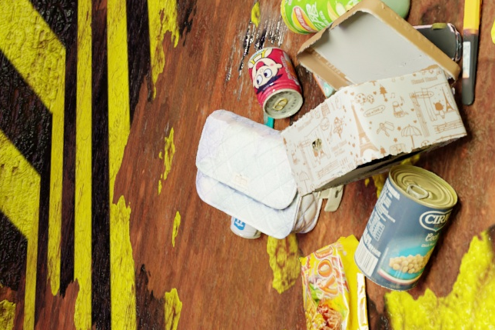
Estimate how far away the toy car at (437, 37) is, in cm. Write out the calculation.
Edge pixels: (416, 25), (459, 61)
Actual size ≈ 6.3 cm
Size in the image = √((459 − 416)² + (61 − 25)²) = 56 px
Focal length ≈ 710 px
Distance from the camera = focal length × actual size ÷ size in the image = 710 × 6.3 ÷ 56 = 79.9 cm
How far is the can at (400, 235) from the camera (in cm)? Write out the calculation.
Edge pixels: (431, 171), (376, 284)
Actual size ≈ 13.1 cm
Size in the image = √((431 − 376)² + (284 − 171)²) = 126 px
Distance from the camera = focal length × actual size ÷ size in the image = 710 × 13.1 ÷ 126 = 73.8 cm
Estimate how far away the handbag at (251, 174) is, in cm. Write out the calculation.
Edge pixels: (197, 152), (321, 203)
Actual size ≈ 18.6 cm
Size in the image = √((321 − 197)² + (203 − 152)²) = 134 px
Distance from the camera = focal length × actual size ÷ size in the image = 710 × 18.6 ÷ 134 = 98.6 cm
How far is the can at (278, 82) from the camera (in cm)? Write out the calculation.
Edge pixels: (262, 48), (288, 117)
Actual size ≈ 11.0 cm
Size in the image = √((288 − 262)² + (117 − 48)²) = 74 px
Distance from the camera = focal length × actual size ÷ size in the image = 710 × 11.0 ÷ 74 = 105.5 cm
